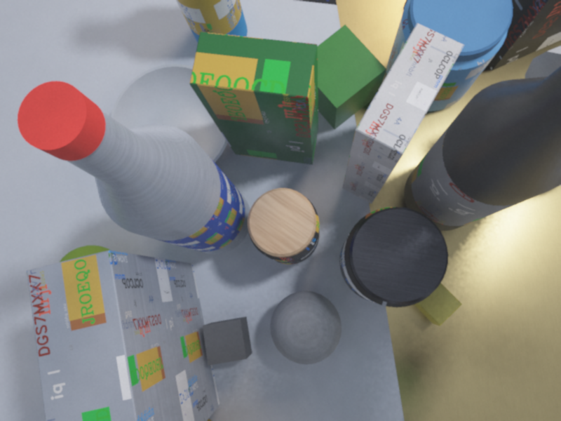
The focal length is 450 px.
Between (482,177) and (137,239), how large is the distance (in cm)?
35.1

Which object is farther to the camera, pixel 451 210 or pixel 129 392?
pixel 451 210

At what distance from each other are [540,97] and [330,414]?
0.344 metres

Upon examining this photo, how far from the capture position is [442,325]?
44.6 centimetres

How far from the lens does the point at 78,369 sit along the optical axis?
0.278 m

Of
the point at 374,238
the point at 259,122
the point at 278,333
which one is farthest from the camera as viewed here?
the point at 278,333

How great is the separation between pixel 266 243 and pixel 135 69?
285 mm

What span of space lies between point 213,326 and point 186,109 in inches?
9.32

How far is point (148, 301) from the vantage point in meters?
0.332

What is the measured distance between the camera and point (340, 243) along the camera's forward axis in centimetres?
46.8

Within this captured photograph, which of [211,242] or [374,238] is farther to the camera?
[211,242]

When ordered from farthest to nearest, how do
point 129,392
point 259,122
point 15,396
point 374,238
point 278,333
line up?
point 15,396, point 278,333, point 259,122, point 374,238, point 129,392

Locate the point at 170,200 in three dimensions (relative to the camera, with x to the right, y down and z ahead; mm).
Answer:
(-67, -6, 273)

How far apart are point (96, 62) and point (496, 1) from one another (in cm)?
42.0

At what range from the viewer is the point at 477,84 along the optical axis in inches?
18.98

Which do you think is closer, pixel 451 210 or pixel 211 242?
pixel 451 210

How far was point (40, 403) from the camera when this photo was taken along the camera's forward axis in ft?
1.536

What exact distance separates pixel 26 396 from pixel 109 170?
14.60 inches

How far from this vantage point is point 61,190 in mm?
504

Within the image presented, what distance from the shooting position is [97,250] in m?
0.441

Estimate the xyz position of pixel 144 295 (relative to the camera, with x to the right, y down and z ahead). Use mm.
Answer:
(-98, 61, 327)

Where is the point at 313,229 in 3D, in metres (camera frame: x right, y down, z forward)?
(0.027, 0.015, 0.371)

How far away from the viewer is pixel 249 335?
46.0cm
